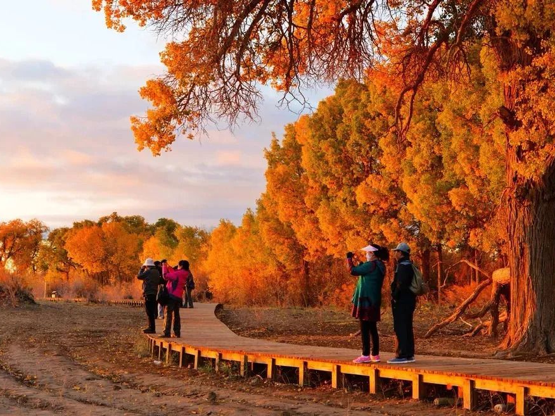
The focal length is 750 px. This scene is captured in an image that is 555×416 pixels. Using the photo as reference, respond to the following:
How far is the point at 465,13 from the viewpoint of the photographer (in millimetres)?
15901

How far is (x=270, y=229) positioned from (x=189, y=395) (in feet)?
107

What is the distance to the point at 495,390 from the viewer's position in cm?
945

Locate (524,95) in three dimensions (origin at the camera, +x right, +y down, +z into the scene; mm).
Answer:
(4908, -2243, 14898)

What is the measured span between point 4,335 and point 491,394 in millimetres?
16545

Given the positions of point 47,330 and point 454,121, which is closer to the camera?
point 454,121

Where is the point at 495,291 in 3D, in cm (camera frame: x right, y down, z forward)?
(514, 197, 1762)

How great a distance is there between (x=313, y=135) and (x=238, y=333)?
1774cm

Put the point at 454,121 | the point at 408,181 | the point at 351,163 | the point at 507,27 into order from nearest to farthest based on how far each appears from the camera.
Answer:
the point at 507,27
the point at 454,121
the point at 408,181
the point at 351,163

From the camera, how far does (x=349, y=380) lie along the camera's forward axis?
11767 mm

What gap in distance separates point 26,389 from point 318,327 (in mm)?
14674

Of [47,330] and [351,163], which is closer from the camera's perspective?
[47,330]

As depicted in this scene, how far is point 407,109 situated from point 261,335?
10.2 m

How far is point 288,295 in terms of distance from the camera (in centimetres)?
4389

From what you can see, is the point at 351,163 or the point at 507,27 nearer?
the point at 507,27

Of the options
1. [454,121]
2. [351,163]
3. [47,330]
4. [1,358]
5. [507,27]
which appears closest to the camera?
[507,27]

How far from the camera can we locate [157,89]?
15.0 m

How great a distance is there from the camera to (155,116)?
15.0 meters

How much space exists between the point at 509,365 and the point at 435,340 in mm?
8063

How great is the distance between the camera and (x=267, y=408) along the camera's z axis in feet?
31.9

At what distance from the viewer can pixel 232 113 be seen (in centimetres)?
1481

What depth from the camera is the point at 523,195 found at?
49.6 ft

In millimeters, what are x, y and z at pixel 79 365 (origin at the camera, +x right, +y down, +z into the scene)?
(-4033, 3201, 15132)
